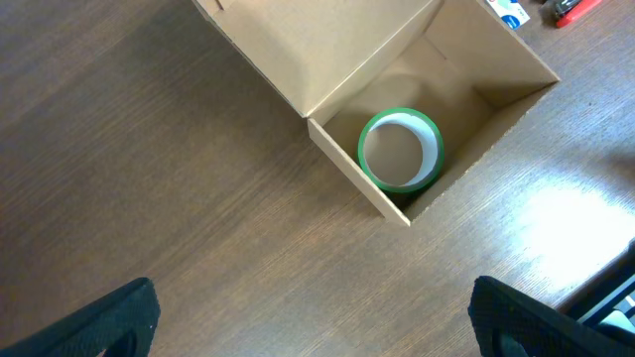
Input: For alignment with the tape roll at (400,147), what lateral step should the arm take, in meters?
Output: Approximately 0.098 m right.
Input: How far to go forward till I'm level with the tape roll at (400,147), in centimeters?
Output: Something like 29.4 cm.
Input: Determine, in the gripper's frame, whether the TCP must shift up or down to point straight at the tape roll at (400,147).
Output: It's down in the gripper's frame.
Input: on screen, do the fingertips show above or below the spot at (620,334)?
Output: In the photo, the fingertips are above the spot at (620,334).
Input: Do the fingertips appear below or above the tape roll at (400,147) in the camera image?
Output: The fingertips appear below the tape roll at (400,147) in the camera image.
